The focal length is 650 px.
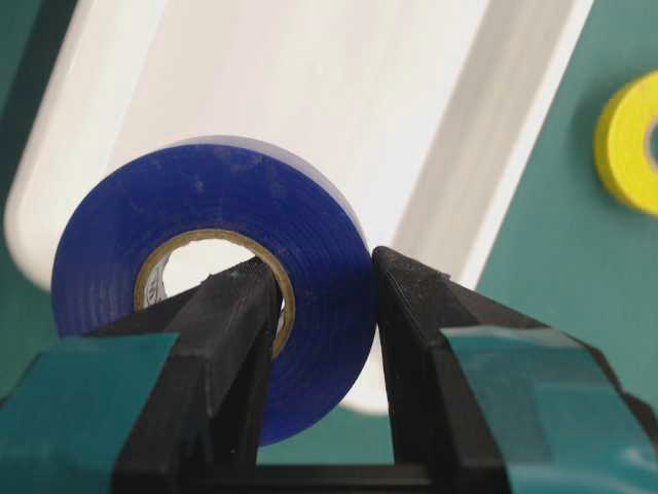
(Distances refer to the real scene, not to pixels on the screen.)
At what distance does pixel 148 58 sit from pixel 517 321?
29.0 cm

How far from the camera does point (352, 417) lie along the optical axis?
0.367 m

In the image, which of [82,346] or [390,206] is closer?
[82,346]

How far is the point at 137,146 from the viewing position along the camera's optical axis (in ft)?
1.149

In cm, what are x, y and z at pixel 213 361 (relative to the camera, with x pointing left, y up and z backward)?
(1.5, -1.7, -9.4)

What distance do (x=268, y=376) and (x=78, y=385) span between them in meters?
0.060

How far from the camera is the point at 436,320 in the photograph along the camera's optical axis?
108 millimetres

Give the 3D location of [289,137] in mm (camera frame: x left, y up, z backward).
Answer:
(16, 56, -351)

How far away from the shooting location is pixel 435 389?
88 millimetres

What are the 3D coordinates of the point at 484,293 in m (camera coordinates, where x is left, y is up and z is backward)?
(-0.092, -0.028, -0.362)

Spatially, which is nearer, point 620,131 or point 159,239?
point 159,239

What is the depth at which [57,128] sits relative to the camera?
304 mm

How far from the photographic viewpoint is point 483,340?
0.093 m

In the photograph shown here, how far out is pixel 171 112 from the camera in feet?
1.147

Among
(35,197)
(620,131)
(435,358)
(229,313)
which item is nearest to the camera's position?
(435,358)

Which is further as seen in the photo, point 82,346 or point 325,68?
point 325,68

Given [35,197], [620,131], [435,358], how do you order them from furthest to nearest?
1. [620,131]
2. [35,197]
3. [435,358]

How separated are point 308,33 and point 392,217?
10.8cm

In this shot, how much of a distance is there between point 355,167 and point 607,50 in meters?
0.150

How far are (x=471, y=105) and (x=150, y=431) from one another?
12.13 inches

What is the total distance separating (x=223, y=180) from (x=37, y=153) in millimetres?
195

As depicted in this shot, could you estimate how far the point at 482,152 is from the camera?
335 millimetres

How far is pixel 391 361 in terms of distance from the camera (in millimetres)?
134
